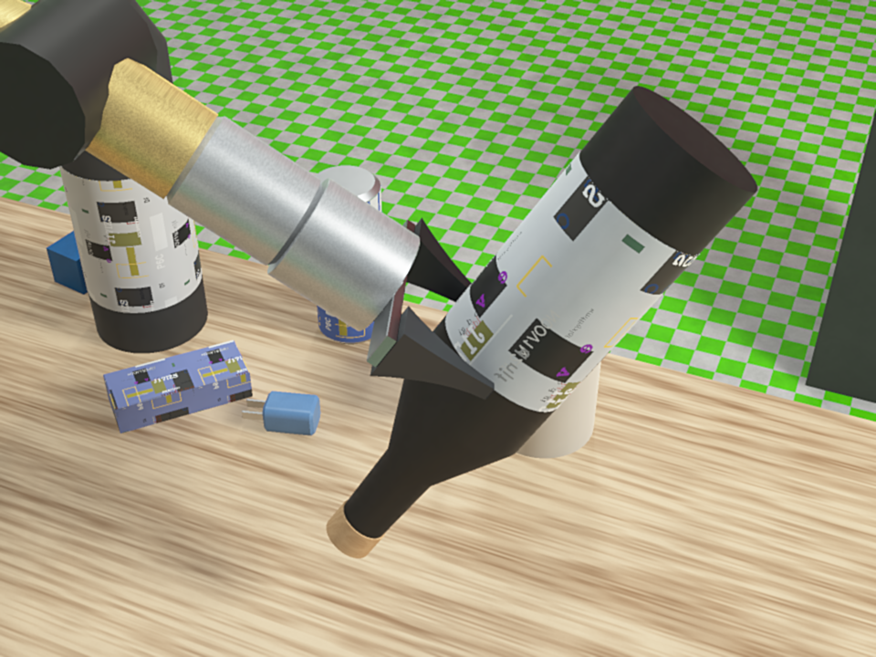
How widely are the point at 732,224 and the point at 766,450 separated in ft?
5.853

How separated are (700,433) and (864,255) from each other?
121.9 cm

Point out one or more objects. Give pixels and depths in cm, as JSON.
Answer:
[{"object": "box", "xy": [177, 386], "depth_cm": 85.0}, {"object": "bottle", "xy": [556, 301], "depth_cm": 56.4}]

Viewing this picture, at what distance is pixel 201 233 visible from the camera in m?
2.521

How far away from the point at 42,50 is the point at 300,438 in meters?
0.391

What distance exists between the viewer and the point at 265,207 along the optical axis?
1.844 ft

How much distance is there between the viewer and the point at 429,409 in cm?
60.5

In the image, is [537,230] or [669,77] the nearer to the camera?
[537,230]

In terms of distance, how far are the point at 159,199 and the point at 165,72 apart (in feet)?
0.298

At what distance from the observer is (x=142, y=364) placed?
34.22 inches

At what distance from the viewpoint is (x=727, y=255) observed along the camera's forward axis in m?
2.458

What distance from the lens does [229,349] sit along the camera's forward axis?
0.882 meters

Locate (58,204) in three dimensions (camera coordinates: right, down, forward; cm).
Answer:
(-83.2, -27.1, 260.8)

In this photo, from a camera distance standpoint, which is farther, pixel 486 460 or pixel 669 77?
pixel 669 77

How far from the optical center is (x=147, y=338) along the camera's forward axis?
908 millimetres

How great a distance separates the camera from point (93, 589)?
73.8cm

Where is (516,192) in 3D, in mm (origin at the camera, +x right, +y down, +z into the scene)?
(174, -302, 2646)

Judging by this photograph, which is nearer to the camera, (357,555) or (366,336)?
(357,555)
